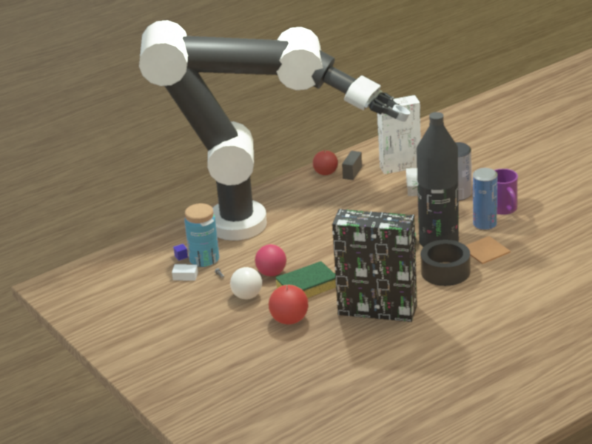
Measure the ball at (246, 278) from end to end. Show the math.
True span ≈ 6.5 cm
Opposite edges: (246, 267), (246, 298)
Span in pixels = 298 − 267 = 31 px
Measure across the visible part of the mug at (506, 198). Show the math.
True span ≈ 10.7 cm
Opposite edges: (505, 169), (508, 214)
Span in pixels = √((508 − 505)² + (214 − 169)²) = 45 px
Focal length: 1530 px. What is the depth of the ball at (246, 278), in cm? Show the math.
Distance from the camera = focal length × true span ÷ span in pixels = 1530 × 6.5 ÷ 31 = 320.8 cm
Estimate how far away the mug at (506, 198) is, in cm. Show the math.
Distance from the camera = focal length × true span ÷ span in pixels = 1530 × 10.7 ÷ 45 = 363.8 cm
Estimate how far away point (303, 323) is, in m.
3.14
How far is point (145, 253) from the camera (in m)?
3.40
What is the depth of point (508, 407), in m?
2.87
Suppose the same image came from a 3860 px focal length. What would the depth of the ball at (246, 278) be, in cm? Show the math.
Distance from the camera = focal length × true span ÷ span in pixels = 3860 × 6.5 ÷ 31 = 809.4 cm
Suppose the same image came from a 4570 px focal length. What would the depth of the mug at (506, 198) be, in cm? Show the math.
Distance from the camera = focal length × true span ÷ span in pixels = 4570 × 10.7 ÷ 45 = 1086.6 cm
